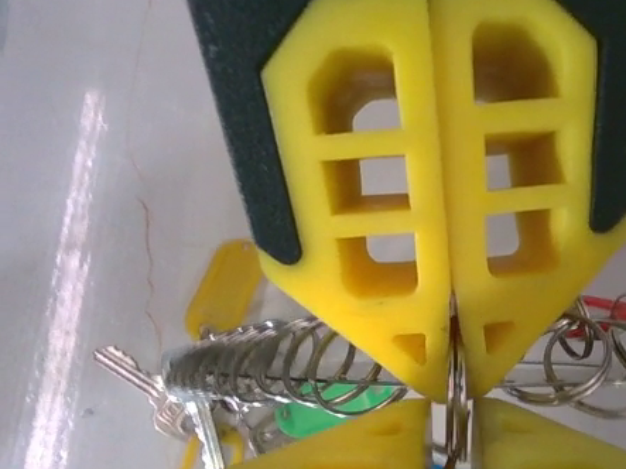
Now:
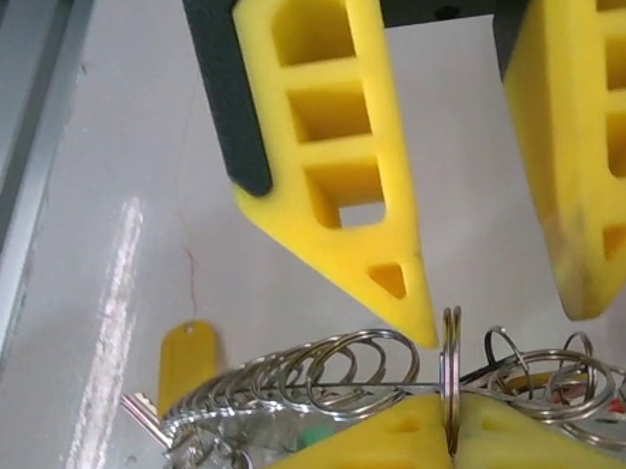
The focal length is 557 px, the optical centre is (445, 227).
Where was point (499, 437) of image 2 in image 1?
on the gripper
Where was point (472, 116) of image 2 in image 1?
hidden
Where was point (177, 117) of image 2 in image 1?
[127, 51]
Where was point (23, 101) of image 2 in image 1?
out of view
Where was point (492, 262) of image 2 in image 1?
hidden
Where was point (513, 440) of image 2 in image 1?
on the gripper
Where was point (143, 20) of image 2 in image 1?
out of view
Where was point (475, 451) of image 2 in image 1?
on the gripper
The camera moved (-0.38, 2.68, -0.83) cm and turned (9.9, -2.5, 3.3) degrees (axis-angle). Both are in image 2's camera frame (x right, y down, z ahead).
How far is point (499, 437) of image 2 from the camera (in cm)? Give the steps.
Match in image 1: it moves with the camera, so can't triangulate
Depth ≈ 7.5 cm
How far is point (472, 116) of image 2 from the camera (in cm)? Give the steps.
Match in image 1: hidden, so can't triangulate
Depth ≈ 30.8 cm
